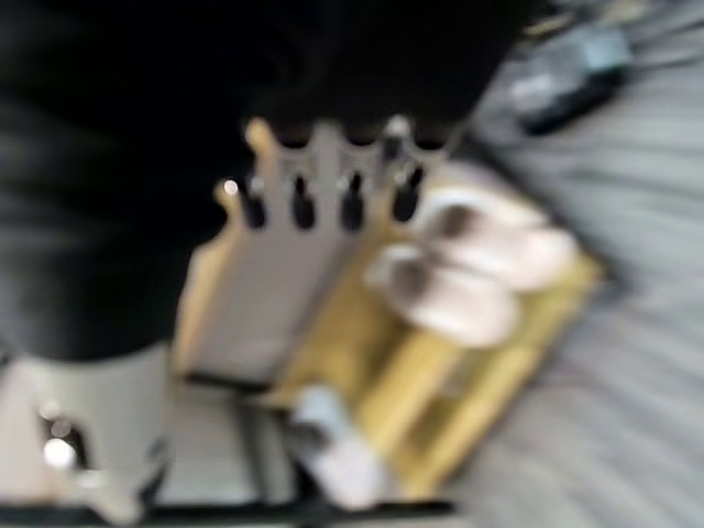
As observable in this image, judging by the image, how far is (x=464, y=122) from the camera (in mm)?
86

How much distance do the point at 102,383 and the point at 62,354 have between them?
0.014 meters

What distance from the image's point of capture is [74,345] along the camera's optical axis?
0.087 m

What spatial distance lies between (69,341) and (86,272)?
24mm

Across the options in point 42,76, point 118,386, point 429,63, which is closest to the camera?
point 42,76

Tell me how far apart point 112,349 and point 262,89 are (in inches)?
2.97

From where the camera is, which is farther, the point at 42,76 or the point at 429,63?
the point at 429,63

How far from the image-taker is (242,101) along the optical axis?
0.206 feet

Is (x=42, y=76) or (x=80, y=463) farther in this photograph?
(x=80, y=463)

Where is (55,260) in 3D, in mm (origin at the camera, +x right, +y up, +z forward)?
(-57, 4, 71)

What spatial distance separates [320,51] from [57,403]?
11.4 cm

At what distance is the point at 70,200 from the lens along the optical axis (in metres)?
0.064

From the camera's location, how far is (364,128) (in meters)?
0.114

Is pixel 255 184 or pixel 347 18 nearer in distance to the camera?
pixel 347 18

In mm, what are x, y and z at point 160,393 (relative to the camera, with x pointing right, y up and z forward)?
(-58, -37, 114)

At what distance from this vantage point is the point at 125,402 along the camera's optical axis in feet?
0.350

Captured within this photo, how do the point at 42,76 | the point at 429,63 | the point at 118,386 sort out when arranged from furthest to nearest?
the point at 118,386, the point at 429,63, the point at 42,76

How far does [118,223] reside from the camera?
69 millimetres

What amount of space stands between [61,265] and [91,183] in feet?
0.070

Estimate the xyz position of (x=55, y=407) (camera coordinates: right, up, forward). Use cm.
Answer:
(-8.1, -3.7, 10.1)

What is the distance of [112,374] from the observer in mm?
98

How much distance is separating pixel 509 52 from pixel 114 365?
0.122 metres

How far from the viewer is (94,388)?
99mm
